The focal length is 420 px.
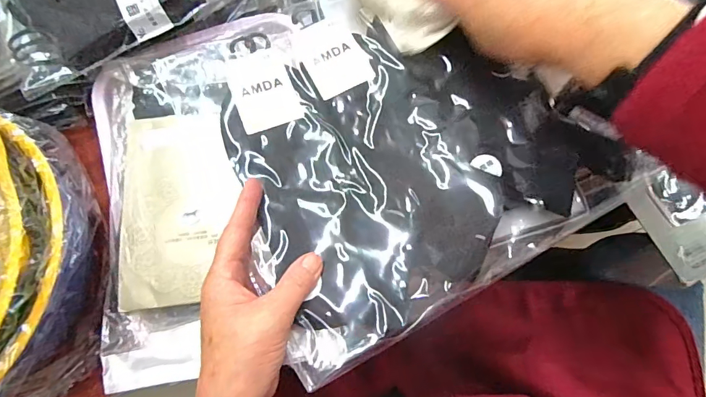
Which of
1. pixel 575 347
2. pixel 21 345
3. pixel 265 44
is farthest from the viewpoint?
pixel 575 347

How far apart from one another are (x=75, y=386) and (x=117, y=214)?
180 millimetres

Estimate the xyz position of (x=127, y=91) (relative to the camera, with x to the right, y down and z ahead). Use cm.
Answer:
(-21.7, -10.3, 39.9)

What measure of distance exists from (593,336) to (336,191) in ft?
1.10

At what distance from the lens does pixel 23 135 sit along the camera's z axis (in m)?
0.35

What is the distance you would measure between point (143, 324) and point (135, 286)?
0.03 meters

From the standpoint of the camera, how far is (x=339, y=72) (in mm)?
358

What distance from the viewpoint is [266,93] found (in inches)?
13.88

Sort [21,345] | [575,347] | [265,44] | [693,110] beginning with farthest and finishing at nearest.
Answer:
1. [575,347]
2. [265,44]
3. [21,345]
4. [693,110]

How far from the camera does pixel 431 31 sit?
0.34 meters

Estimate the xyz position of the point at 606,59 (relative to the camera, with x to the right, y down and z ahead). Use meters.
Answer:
(0.142, -0.078, 0.233)

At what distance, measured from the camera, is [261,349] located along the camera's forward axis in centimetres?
25.4

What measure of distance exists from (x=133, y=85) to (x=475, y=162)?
0.33 metres

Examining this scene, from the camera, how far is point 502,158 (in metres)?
0.32

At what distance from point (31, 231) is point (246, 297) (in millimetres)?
184

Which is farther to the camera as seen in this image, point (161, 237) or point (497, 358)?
point (497, 358)

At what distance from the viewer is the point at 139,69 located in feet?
1.31

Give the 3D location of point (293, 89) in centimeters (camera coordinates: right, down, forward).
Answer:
(-5.1, -9.3, 35.4)

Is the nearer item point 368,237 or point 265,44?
point 368,237

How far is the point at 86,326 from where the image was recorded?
36.8cm

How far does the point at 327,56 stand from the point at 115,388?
1.056 ft

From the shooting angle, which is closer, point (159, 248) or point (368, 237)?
point (368, 237)

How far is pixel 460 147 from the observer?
0.33 m
